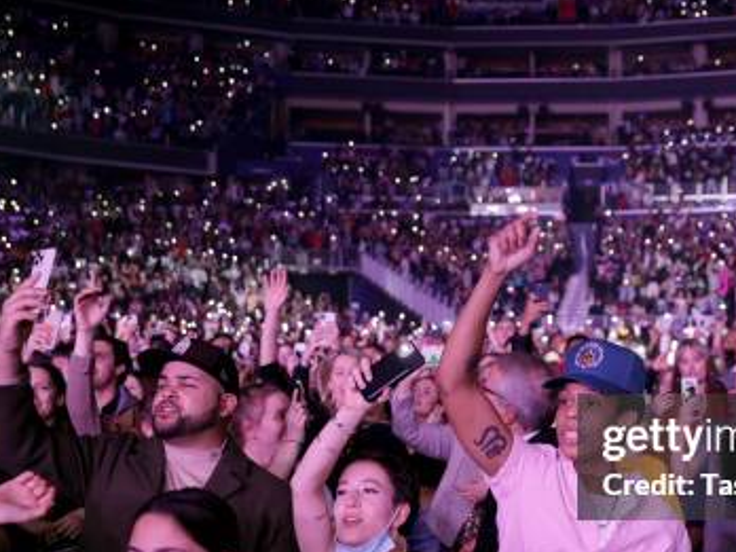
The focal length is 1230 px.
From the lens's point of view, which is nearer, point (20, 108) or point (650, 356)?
point (650, 356)

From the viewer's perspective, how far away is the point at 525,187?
3576 centimetres

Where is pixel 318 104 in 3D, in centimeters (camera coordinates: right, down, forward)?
(-170, -592, 4301)

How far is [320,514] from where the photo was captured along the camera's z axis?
12.3 ft

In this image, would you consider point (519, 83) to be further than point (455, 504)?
Yes

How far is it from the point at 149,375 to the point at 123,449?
3.11 feet

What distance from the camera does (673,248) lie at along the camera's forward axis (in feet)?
98.9

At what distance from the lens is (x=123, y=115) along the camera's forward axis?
117ft

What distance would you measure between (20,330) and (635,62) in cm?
4134

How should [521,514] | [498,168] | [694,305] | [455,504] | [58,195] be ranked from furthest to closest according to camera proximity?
[498,168]
[58,195]
[694,305]
[455,504]
[521,514]

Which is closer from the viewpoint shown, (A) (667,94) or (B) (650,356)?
(B) (650,356)

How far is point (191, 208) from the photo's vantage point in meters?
31.4

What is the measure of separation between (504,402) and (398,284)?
24135 millimetres

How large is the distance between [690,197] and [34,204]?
58.2ft

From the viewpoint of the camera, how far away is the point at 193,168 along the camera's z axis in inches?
1430

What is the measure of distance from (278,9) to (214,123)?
23.3 ft

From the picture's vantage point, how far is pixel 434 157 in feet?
131

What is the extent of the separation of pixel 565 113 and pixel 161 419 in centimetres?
4102

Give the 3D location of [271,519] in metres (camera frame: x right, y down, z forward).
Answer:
(-0.31, 0.78, 3.94)

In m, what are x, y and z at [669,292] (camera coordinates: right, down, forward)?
(6.86, 0.38, 27.61)

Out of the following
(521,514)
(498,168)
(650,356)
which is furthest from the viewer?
(498,168)

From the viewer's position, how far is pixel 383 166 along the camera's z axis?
3819cm

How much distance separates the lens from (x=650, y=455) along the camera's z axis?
393 centimetres
